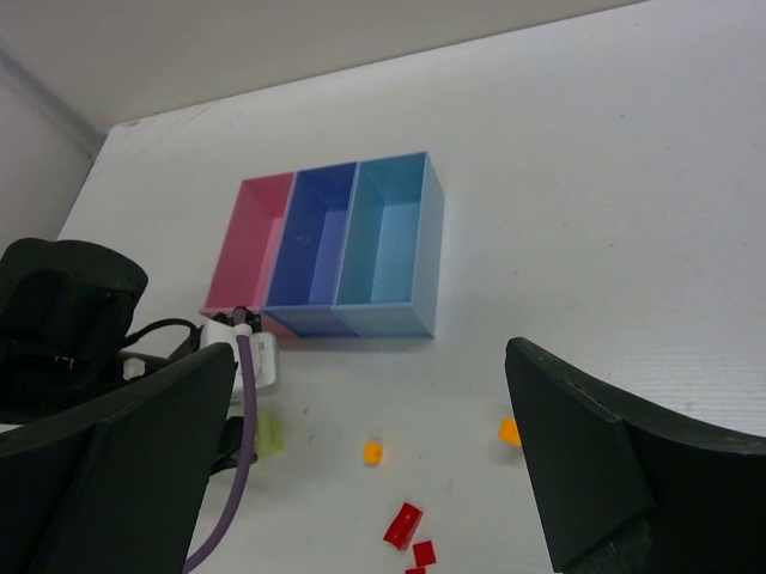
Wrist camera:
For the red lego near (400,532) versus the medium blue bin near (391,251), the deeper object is the medium blue bin.
